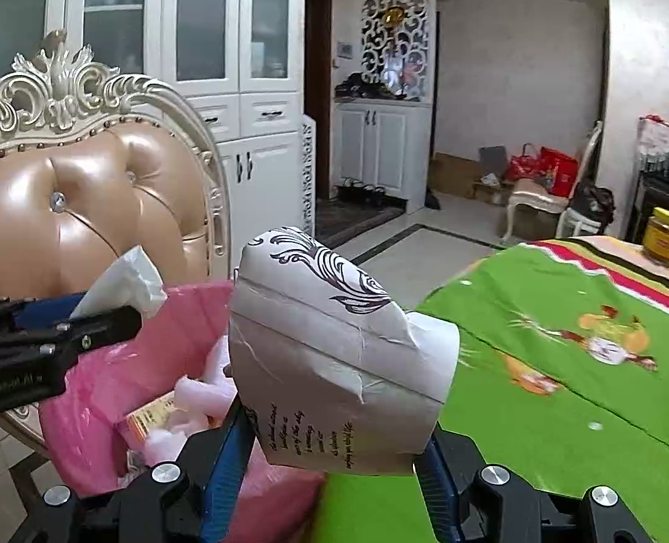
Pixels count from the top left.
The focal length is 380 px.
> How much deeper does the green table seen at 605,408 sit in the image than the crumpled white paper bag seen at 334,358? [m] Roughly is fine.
0.17 m
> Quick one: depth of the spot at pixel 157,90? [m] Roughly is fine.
0.51 m
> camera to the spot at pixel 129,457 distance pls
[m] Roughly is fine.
0.28 m
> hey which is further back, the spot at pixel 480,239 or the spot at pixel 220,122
The spot at pixel 480,239
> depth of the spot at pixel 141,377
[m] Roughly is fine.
0.34 m
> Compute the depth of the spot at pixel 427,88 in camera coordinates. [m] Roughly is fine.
3.01 m
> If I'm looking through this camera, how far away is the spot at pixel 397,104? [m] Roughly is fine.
3.00 m
